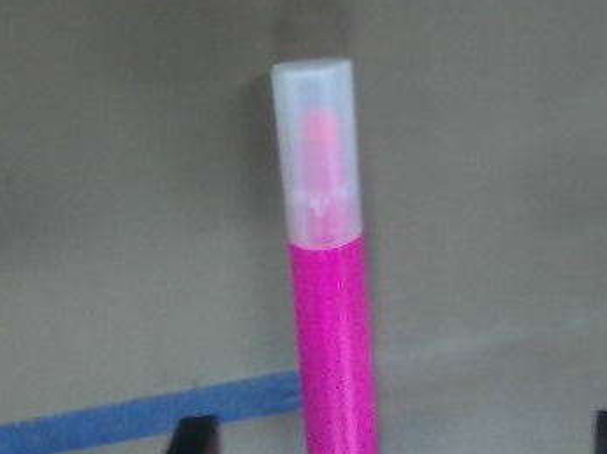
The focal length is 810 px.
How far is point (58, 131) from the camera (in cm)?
17.6
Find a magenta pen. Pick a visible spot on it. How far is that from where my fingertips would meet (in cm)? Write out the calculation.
Where the fingertips would meet: at (403, 446), depth ~ 16.0 cm
Magenta pen: at (314, 99), depth ~ 16.7 cm
Forward = object depth - fingertip depth = 16.7 - 16.0 = 0.7 cm
Right of the fingertips ~ -1.8 cm
Down from the fingertips ~ -6.9 cm
Distance = sqrt(forward**2 + right**2 + down**2) = sqrt(0.7**2 + (-1.8)**2 + (-6.9)**2) = 7.2 cm
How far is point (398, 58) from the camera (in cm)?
17.2
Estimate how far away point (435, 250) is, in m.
0.18
